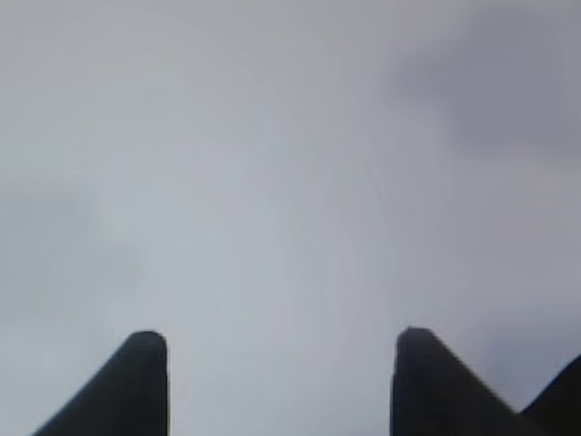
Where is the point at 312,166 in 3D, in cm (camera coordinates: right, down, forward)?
(1.1, -2.5, 34.9)

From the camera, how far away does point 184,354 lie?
1.149 feet

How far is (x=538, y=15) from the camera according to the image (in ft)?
1.13

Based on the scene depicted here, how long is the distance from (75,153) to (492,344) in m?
0.22

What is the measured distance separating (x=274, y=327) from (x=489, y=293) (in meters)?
0.10

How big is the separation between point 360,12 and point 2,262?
213 millimetres

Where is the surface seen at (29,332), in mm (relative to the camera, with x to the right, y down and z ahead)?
(-127, 55, 357)

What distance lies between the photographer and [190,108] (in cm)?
35.5

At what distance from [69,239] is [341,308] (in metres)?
0.14

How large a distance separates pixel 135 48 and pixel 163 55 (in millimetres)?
15

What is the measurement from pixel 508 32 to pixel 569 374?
6.20 inches

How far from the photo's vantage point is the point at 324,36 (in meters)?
0.35

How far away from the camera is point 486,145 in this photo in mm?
343

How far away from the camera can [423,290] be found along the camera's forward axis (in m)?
0.34

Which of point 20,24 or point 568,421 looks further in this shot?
point 20,24

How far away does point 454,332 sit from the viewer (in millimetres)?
341

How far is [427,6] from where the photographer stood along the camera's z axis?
0.35 meters

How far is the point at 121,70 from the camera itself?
359 millimetres

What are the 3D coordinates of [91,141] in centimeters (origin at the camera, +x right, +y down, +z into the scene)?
(-9.8, -3.8, 35.9)

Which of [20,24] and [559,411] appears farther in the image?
[20,24]
